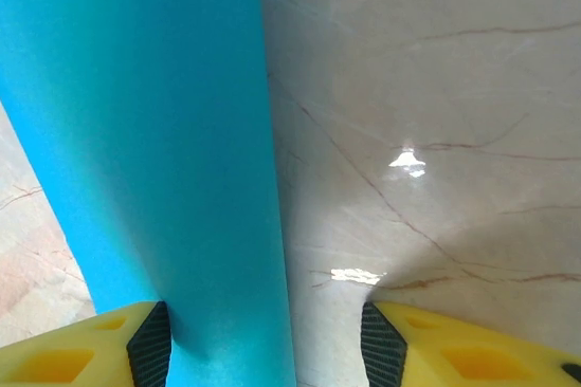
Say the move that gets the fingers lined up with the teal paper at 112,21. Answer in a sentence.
It needs 25 mm left and 64 mm up.
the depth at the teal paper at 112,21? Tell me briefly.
About 66 mm.
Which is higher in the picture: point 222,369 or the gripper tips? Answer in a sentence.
In the picture, the gripper tips appear higher than point 222,369.
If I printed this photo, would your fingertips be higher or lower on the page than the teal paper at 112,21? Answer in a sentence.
The fingertips are lower in the photo.
